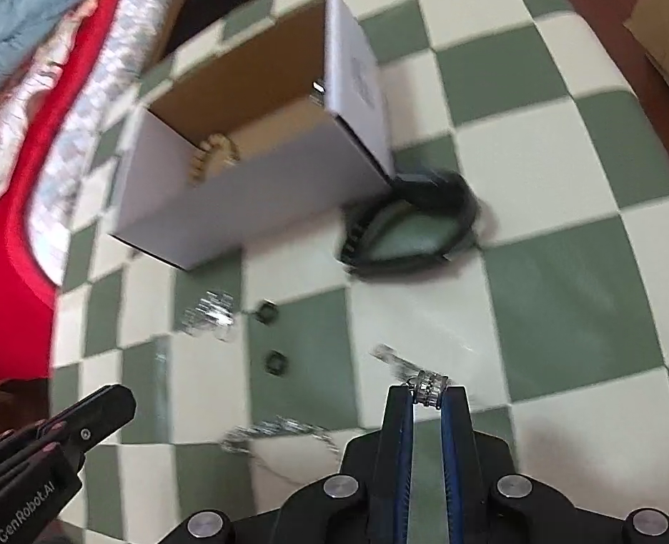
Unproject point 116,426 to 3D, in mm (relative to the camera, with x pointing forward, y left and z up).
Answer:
(188, 110, -72)

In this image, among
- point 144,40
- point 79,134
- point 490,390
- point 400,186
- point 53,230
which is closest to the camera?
point 490,390

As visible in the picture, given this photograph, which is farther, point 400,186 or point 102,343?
point 102,343

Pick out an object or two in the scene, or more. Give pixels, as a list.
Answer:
- thin chain bracelet (407, 369)

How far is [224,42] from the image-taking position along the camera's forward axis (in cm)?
43.9

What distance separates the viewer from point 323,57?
29.5 cm

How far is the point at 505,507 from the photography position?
6.3 centimetres

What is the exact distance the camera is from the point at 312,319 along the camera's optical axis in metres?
0.25

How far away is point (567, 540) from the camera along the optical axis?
0.05m

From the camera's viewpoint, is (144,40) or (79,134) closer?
(79,134)

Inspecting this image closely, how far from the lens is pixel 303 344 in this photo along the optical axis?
251 mm

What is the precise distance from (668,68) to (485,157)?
1.924 feet

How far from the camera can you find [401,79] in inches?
11.20

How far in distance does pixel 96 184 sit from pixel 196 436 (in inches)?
14.18

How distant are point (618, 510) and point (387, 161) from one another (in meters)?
0.22

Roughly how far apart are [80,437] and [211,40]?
45.4 cm

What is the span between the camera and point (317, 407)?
23.4cm

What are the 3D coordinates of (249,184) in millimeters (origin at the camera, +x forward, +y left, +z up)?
(241, 49, 48)
